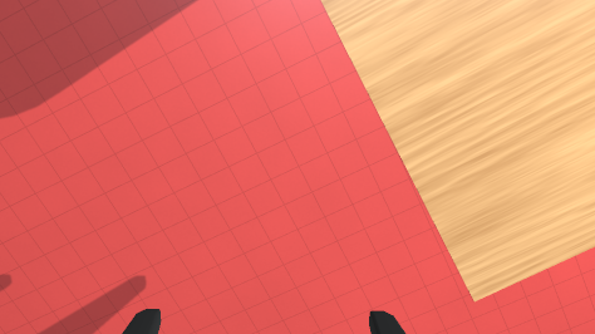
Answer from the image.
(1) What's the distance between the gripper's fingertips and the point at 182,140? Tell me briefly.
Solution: It measures 8 cm.
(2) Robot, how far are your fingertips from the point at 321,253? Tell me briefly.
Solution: roughly 9 cm
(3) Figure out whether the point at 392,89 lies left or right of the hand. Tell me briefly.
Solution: Right, no doubt.
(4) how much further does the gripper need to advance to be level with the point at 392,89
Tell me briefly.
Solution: Looks like 8 cm.
